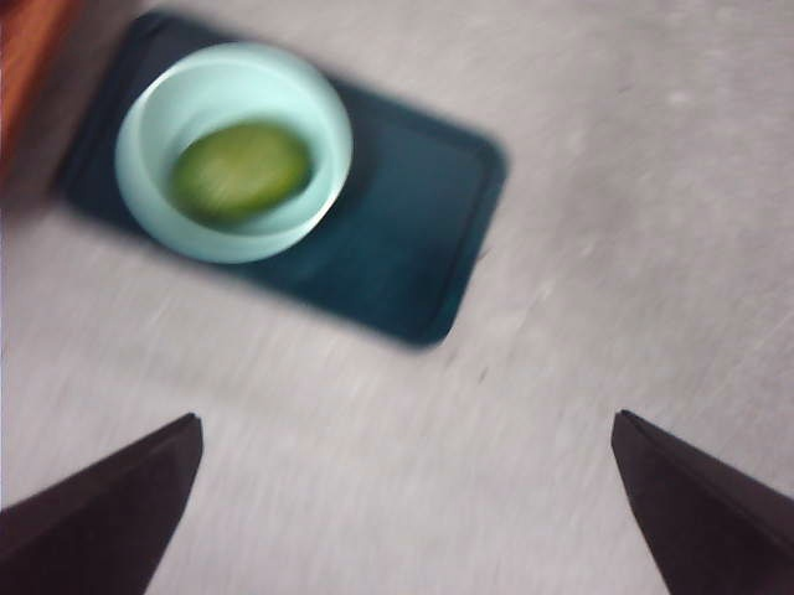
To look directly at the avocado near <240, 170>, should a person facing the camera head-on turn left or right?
right
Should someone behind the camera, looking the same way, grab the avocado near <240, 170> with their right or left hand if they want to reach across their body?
right
